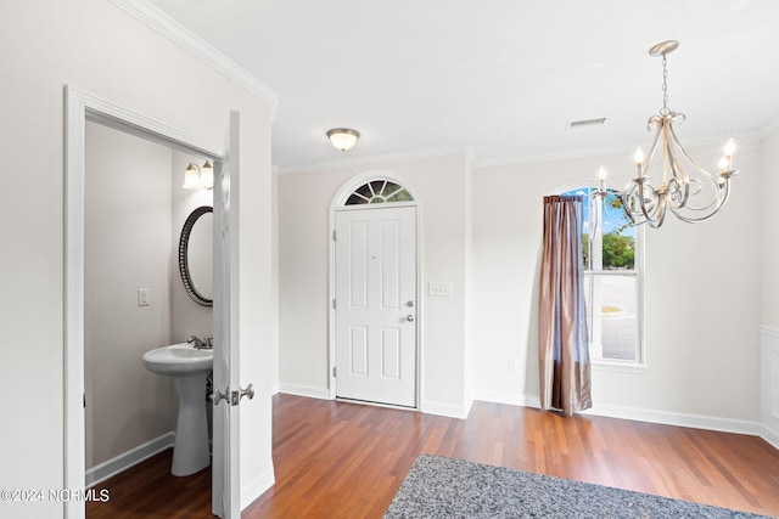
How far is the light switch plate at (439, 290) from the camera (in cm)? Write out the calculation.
Opposite edges: (426, 289), (452, 289)
True size ≈ 24.4 cm
Size in the image = 452 - 426 = 26 px
Focal length ≈ 370 px
Distance = focal length * true size / size in the image = 370 * 24.4 / 26 = 347.2 cm
